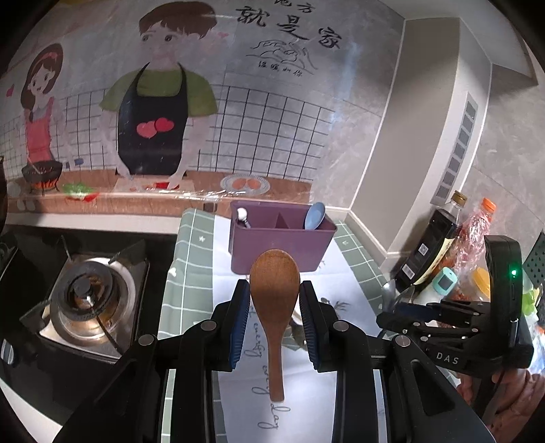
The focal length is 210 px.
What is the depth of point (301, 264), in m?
0.402
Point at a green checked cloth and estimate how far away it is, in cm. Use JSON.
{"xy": [188, 305], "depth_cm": 29.0}
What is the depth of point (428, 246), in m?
0.353
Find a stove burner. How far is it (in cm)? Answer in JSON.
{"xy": [97, 280], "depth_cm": 23.7}
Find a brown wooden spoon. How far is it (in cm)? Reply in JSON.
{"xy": [275, 279], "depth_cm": 12.0}
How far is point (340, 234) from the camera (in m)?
0.542
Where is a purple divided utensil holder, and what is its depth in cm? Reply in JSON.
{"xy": [305, 243], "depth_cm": 37.1}
